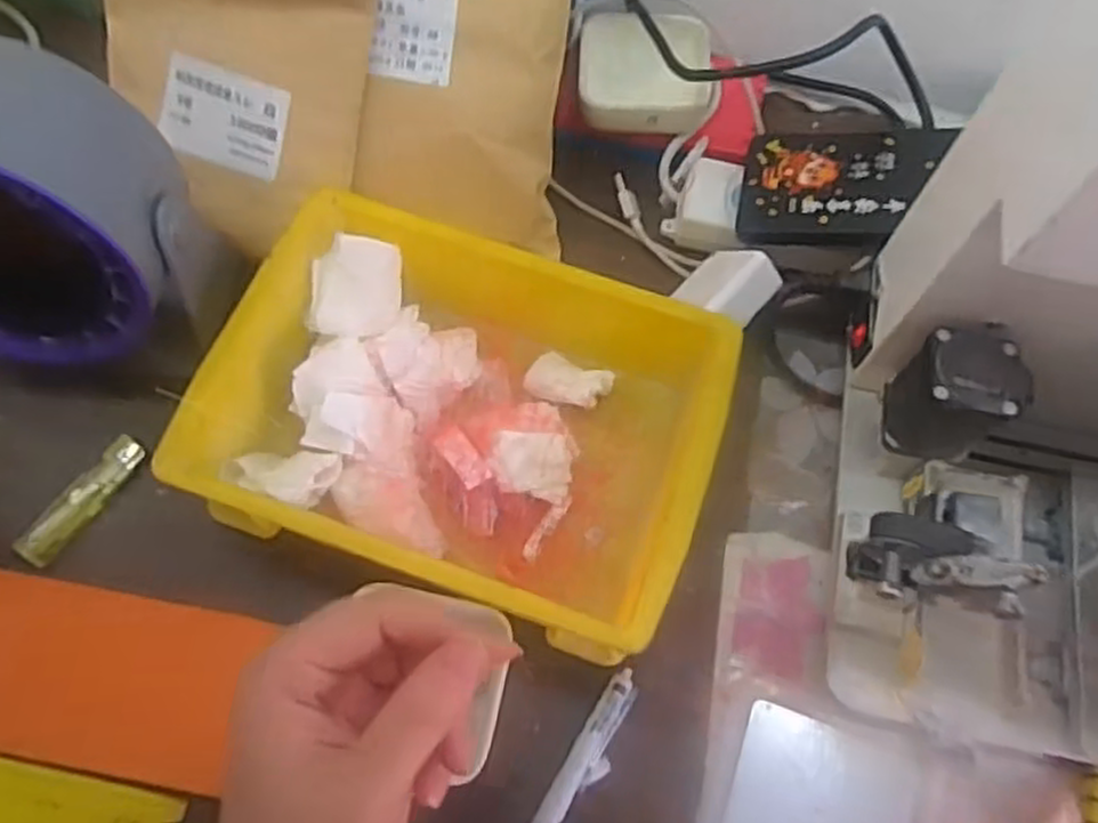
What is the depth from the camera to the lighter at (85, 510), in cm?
45.9
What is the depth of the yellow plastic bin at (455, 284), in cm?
45.5
